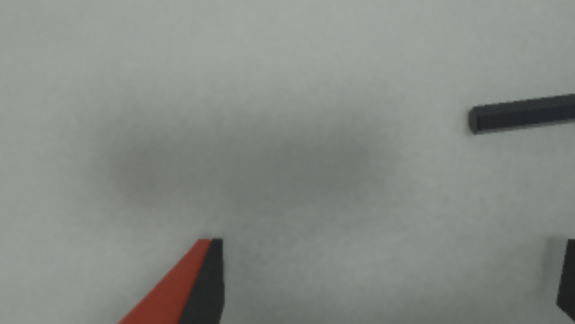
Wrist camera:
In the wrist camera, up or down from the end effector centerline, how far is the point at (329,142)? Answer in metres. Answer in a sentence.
Go 0.030 metres up.
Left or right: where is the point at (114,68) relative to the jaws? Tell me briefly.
Going by the photo, left.
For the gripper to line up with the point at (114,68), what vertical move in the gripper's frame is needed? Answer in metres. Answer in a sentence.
I'd say 0.047 metres up.
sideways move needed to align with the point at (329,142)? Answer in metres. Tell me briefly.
Estimate: 0.015 metres to the left.
